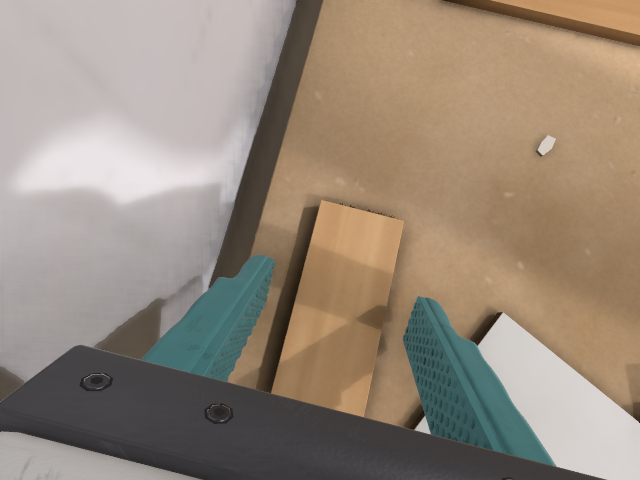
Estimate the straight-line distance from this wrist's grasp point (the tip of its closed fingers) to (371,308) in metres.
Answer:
0.020

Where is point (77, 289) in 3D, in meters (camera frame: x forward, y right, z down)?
(0.119, -0.074, 0.015)

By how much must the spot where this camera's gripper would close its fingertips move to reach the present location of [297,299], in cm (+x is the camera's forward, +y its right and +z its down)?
(0.8, -2.1, 0.1)

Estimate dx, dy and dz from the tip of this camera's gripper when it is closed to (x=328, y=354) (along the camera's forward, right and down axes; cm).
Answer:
(0.4, -0.5, 2.7)

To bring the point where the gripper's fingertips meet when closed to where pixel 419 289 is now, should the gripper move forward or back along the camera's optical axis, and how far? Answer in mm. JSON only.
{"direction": "forward", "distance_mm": 22}

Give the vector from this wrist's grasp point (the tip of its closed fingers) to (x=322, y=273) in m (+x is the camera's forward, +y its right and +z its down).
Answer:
(0.012, -0.008, -0.012)

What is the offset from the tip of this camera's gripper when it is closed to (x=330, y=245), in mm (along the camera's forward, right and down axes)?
(15, -4, -26)

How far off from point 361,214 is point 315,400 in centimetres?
9.4

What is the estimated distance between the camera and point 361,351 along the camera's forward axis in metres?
0.188

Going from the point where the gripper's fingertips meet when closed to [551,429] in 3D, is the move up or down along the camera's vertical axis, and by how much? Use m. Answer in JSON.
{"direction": "down", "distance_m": 0.063}

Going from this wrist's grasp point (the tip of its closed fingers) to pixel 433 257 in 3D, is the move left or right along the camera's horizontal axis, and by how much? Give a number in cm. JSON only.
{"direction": "right", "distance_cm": 5.2}

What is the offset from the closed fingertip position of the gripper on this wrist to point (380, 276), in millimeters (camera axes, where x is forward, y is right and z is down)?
(13, 21, -10)

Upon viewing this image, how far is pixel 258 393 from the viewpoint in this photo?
71mm

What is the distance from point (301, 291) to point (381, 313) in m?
0.041

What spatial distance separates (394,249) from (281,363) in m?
0.080

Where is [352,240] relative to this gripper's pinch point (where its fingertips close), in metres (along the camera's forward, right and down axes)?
(0.016, 0.007, -0.028)

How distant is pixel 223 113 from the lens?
0.192m

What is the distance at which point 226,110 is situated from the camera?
0.639ft

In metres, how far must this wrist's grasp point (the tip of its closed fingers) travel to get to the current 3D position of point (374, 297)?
0.021

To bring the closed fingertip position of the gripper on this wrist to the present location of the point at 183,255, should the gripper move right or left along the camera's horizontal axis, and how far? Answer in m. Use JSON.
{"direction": "left", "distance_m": 0.074}
